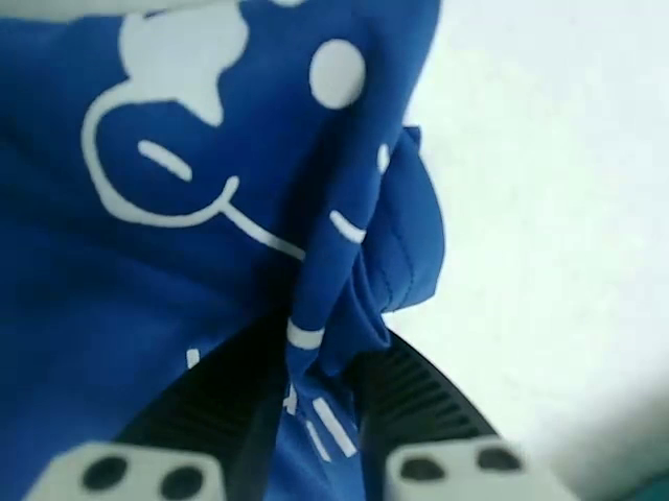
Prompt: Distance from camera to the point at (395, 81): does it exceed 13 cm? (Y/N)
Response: N

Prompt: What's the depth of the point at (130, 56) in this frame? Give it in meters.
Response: It's 0.098 m away.

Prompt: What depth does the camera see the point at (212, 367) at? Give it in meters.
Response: Estimated at 0.103 m.

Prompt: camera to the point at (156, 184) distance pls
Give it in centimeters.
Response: Approximately 10.9 cm.

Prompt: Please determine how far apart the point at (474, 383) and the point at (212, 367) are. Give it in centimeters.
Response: They're about 8.0 cm apart.

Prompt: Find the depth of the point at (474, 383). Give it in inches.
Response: It's 5.6 in away.

